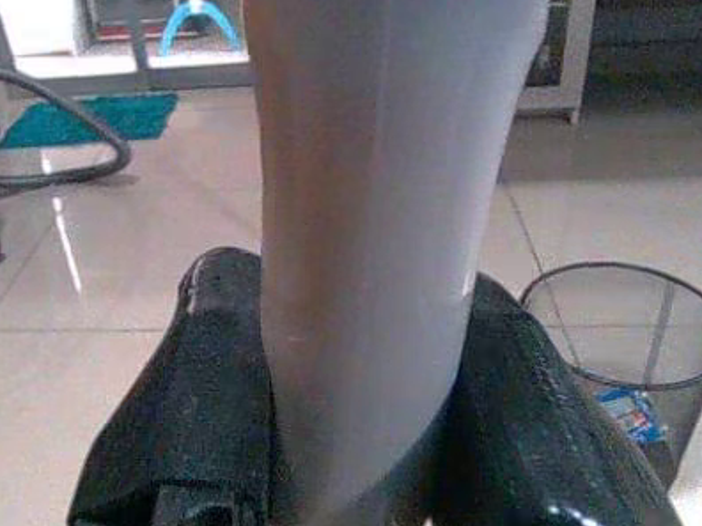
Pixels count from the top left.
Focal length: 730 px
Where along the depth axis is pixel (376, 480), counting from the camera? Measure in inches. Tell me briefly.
The depth of pixel (376, 480) is 2.8 in.
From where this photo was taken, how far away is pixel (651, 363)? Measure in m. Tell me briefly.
Pixel (651, 363) has a depth from the camera of 0.986 m.
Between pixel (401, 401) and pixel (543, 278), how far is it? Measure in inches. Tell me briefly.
The 3D distance between pixel (543, 278) and pixel (401, 401) comes to 35.3 in.
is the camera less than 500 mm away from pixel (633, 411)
No.
